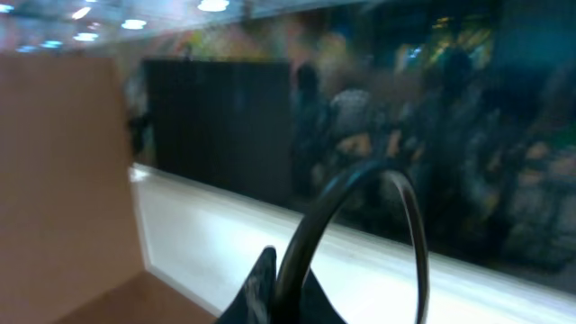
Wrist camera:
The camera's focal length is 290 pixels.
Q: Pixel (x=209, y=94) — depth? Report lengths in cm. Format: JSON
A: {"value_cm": 109.8}
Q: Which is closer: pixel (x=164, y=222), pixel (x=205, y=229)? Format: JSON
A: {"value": "pixel (x=205, y=229)"}
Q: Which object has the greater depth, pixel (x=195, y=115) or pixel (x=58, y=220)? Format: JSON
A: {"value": "pixel (x=195, y=115)"}
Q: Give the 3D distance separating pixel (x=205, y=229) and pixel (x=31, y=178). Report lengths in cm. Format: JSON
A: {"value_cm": 49.7}
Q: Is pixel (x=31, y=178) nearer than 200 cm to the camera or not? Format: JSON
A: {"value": true}
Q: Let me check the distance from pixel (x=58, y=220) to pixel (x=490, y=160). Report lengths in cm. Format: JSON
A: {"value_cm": 129.7}
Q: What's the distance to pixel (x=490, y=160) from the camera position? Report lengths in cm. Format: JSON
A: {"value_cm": 85.6}
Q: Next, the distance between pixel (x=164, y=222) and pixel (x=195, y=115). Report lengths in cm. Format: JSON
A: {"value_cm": 42.1}
